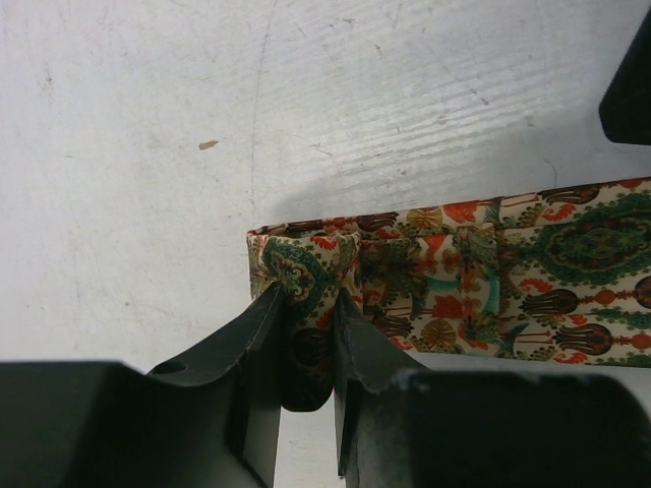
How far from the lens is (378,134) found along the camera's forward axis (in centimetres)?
16.7

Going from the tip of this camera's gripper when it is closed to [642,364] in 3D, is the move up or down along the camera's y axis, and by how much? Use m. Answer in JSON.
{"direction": "down", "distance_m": 0.024}

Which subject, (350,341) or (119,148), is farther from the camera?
(119,148)

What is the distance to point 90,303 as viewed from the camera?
0.274 m

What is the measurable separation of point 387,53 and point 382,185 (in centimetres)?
5.2

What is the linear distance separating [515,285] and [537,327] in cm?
1.9

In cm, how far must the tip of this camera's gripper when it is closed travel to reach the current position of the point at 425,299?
4.8

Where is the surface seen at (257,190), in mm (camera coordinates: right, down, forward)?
(-32, -29, 198)

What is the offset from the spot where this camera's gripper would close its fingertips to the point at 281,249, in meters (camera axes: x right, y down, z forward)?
(-0.008, -0.017, -0.027)

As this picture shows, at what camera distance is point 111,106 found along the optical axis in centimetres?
22.5

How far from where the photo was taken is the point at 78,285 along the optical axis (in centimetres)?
27.4

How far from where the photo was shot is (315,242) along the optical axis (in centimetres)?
12.0

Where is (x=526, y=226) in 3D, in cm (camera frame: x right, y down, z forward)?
(7.4, -0.8, 14.5)

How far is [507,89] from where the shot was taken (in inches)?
5.69

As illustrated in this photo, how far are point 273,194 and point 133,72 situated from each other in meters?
0.105

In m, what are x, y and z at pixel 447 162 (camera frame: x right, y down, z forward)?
(0.049, -0.034, 0.159)

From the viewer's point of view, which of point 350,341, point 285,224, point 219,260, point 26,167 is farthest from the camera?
point 26,167

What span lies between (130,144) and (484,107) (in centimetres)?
18.7

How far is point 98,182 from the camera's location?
0.799 ft

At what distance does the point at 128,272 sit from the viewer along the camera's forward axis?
250mm

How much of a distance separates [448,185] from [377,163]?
0.031m

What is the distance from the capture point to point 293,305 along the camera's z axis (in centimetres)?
12.3

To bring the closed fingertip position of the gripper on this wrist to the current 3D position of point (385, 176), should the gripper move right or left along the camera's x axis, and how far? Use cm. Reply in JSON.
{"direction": "right", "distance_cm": 3.1}

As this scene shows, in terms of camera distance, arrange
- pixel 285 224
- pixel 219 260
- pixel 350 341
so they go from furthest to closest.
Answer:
pixel 219 260 → pixel 285 224 → pixel 350 341

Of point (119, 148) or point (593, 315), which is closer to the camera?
point (593, 315)

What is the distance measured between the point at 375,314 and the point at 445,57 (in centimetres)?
10.6

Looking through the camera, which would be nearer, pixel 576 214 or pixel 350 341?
pixel 350 341
